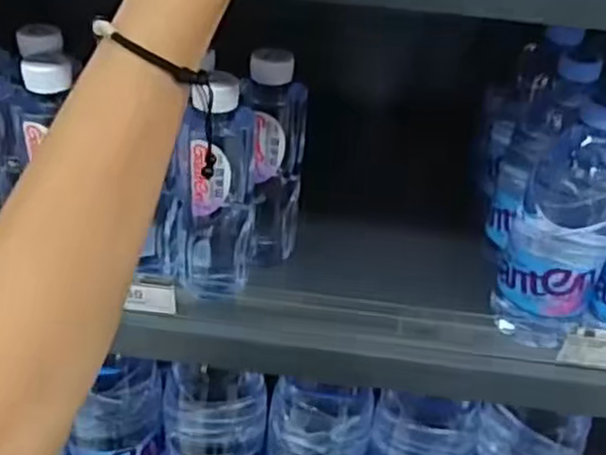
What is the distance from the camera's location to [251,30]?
787 millimetres

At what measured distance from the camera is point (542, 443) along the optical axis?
69.3 centimetres

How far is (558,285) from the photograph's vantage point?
0.520m

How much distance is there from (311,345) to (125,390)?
0.221 metres

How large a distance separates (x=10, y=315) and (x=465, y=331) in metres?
0.356

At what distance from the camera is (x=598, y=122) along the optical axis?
0.478 m

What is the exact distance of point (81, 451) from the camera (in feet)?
2.308

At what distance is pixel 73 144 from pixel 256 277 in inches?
12.57

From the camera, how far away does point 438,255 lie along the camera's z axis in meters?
0.740

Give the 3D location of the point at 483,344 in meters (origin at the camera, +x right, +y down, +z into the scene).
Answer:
(0.139, 0.090, 0.554)

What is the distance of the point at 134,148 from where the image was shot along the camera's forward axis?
0.309m

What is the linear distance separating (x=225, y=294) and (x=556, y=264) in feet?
0.823

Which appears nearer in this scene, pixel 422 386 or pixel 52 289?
pixel 52 289

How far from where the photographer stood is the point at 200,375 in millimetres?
660

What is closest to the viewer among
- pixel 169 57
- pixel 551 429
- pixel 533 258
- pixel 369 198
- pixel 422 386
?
pixel 169 57

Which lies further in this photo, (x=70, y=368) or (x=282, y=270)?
(x=282, y=270)

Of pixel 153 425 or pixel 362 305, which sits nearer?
pixel 362 305

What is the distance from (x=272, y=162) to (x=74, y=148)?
25.7 cm

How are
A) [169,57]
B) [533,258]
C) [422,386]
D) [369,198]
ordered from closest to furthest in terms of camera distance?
1. [169,57]
2. [533,258]
3. [422,386]
4. [369,198]

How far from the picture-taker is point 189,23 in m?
0.301

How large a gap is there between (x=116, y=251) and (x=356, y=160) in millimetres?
506

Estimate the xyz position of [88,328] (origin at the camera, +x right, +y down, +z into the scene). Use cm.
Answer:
(-9.6, 4.5, 32.3)

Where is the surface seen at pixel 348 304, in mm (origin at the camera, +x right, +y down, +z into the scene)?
(35, 60, 566)
